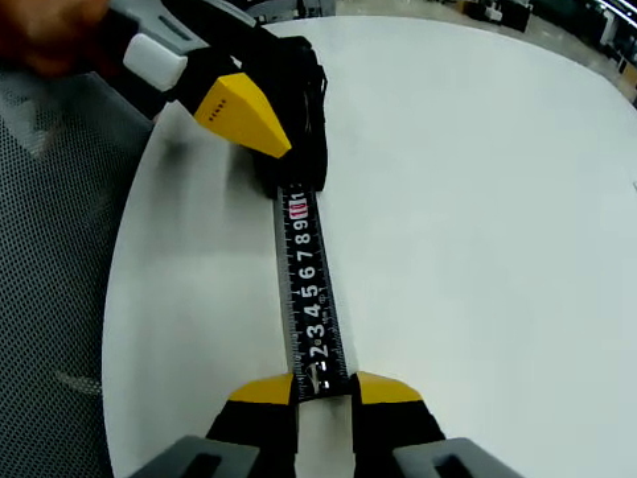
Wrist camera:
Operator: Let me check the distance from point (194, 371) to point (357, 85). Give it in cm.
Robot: 27.9
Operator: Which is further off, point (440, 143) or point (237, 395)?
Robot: point (440, 143)
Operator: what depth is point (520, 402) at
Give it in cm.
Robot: 10.7
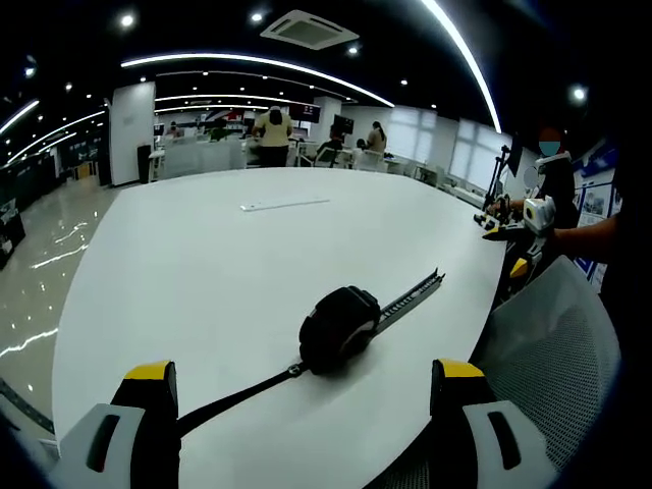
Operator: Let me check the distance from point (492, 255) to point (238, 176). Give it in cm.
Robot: 106.8
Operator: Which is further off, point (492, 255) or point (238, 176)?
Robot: point (238, 176)
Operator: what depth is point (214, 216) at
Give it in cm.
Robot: 50.4
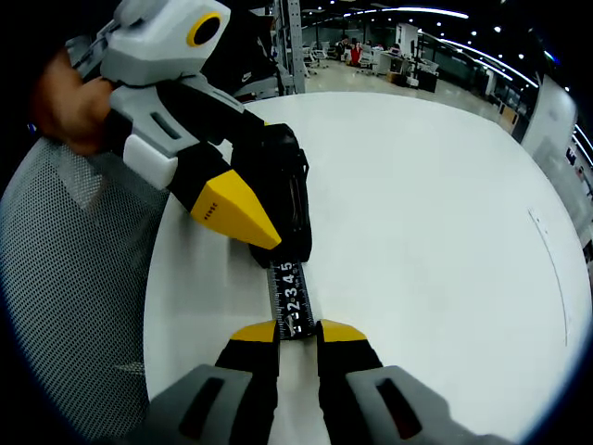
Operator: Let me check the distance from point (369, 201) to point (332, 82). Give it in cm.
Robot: 368.4
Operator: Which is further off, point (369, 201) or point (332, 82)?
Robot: point (332, 82)
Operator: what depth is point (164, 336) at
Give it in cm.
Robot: 12.0
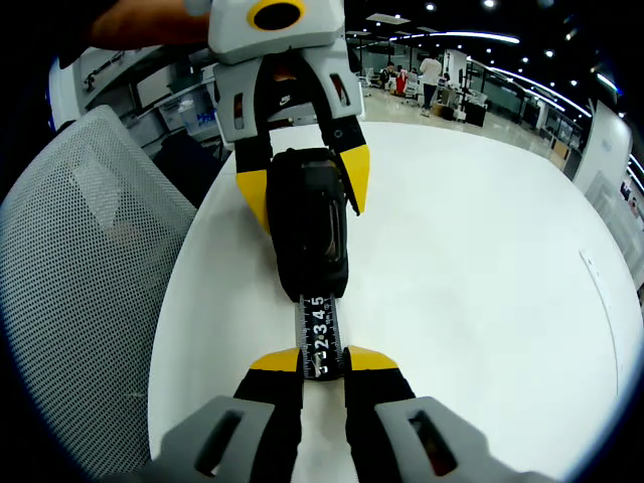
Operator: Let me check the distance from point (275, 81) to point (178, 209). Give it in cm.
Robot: 19.5
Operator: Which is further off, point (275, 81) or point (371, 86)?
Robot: point (371, 86)
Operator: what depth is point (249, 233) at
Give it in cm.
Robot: 20.1
